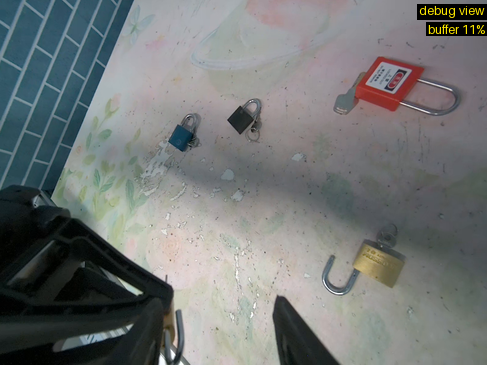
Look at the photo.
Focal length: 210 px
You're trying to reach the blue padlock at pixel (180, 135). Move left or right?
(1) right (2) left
2

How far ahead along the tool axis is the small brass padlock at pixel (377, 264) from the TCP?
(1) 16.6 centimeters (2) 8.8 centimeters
2

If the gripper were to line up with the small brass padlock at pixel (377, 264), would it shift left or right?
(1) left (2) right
2

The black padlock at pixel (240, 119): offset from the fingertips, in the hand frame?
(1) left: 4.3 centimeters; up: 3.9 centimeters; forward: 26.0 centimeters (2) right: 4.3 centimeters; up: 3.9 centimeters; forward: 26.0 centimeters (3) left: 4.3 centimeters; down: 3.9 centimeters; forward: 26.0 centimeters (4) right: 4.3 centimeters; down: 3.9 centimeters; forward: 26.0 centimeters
2

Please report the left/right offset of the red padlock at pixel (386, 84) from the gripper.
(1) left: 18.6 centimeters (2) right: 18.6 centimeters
2

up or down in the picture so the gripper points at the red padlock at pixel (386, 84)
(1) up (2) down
1

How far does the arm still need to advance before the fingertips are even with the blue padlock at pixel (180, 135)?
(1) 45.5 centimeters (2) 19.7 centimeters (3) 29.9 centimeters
3

